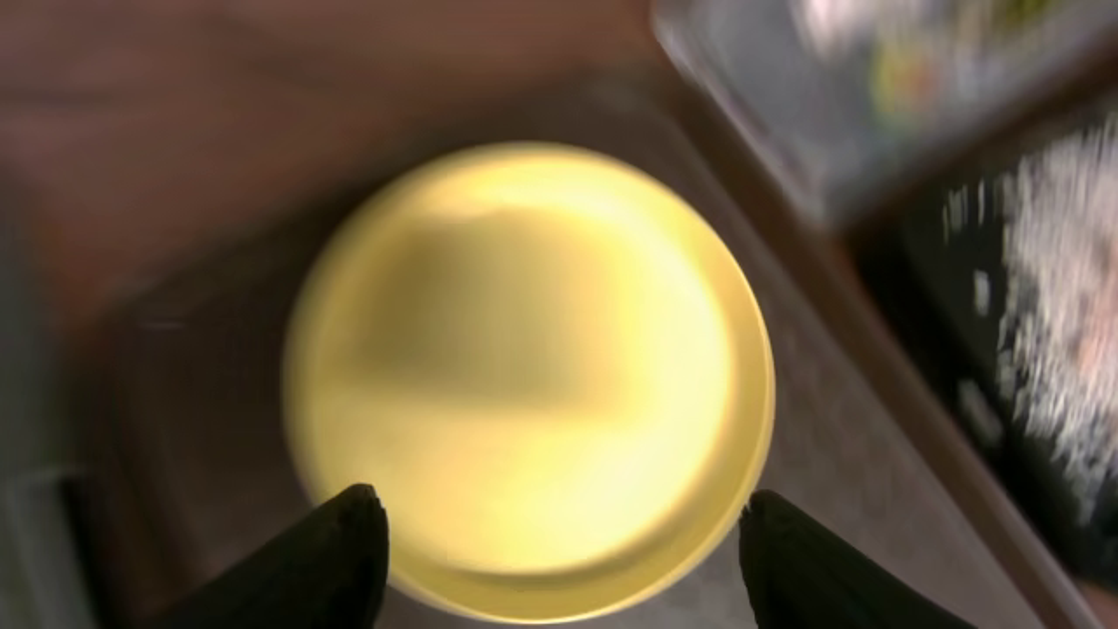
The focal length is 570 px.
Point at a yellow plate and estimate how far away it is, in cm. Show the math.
Location: (530, 359)
Endpoints: (365, 207), (698, 561)
Size in pixels = √((698 − 365)² + (561 − 207)²) = 486 px
True size ≈ 20.3 cm
Distance = focal length × true size ÷ size in pixels = 570 × 20.3 ÷ 486 = 23.8 cm
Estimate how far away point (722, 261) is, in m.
0.239
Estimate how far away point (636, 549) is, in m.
0.218
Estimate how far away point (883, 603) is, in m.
0.059
